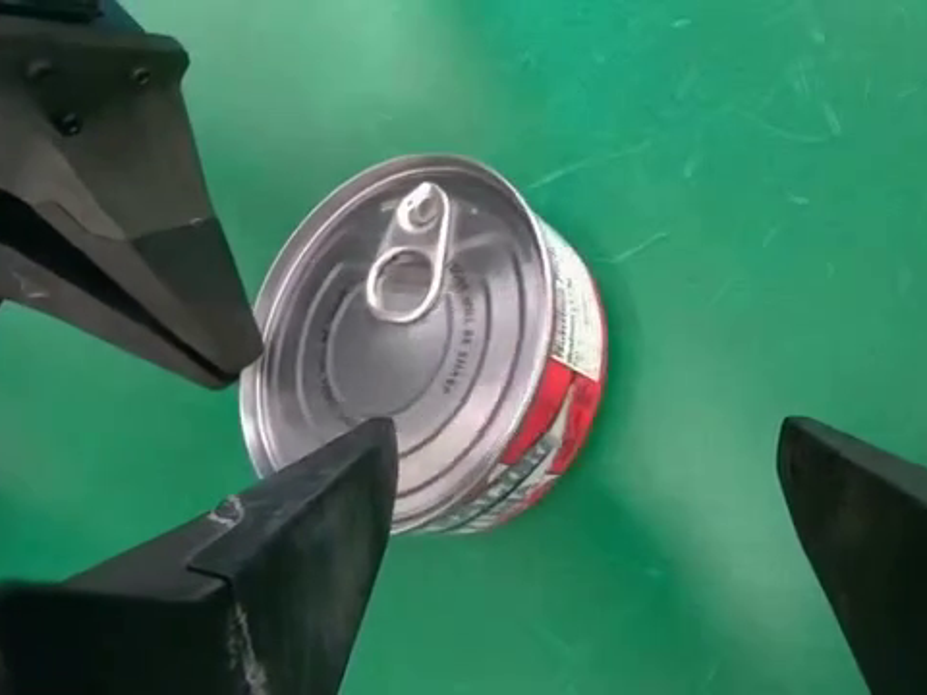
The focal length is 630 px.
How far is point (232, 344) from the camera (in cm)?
15.0
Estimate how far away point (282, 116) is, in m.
0.230
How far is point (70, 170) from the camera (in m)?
0.127
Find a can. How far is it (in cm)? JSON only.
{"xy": [433, 321], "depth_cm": 13.8}
